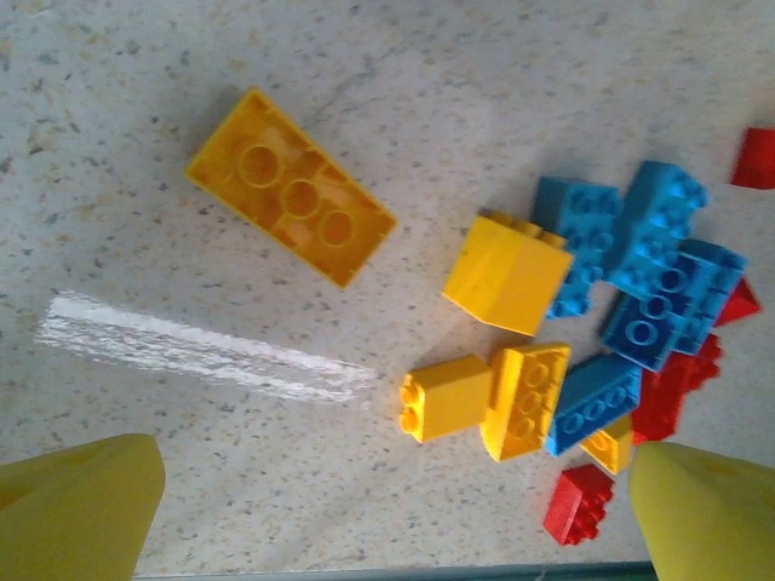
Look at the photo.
**Question:** Scanning this image left to right, as in English, would you reach the long blue plastic brick at <601, 387> before or after the centre?
**Answer:** after

**Question:** If the yellow brick at <445, 396> is tapped gently on its right side as the camera sees it, so it shifts a bit, are the long blue plastic brick at <601, 387> and the yellow brick at <445, 396> further apart or closer together afterwards?
**Answer:** further apart

**Question:** If the orange-yellow lego at <259, 164> were nudged slightly leftward in the image, would it get farther sideways from the yellow brick at <445, 396>?
**Answer:** yes

**Question:** If the orange-yellow lego at <259, 164> must end up exactly halfway across the photo, which way does it travel, left or right?
**Answer:** right

**Question:** If depth keying removed only the more distant of the long blue plastic brick at <601, 387> and the orange-yellow lego at <259, 164>, would the orange-yellow lego at <259, 164> stay in the picture?
**Answer:** yes

